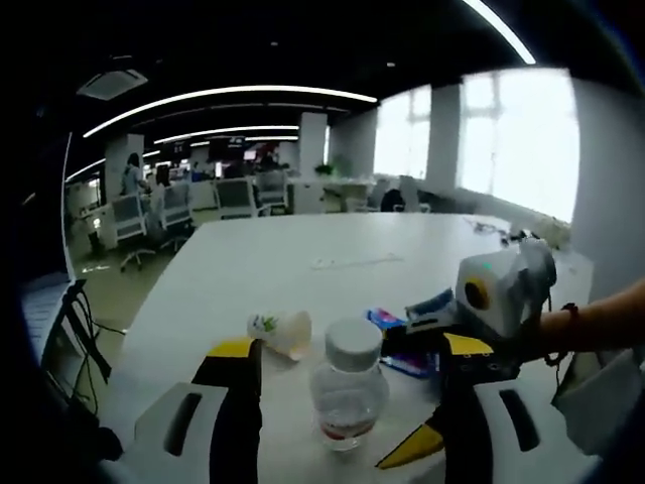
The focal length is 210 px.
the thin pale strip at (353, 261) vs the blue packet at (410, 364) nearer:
the blue packet
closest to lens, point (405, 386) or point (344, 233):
point (405, 386)
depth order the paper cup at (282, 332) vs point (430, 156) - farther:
point (430, 156)
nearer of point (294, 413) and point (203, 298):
point (294, 413)
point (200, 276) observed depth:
46 cm
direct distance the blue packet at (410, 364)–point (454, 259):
50 cm
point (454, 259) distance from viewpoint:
67 cm
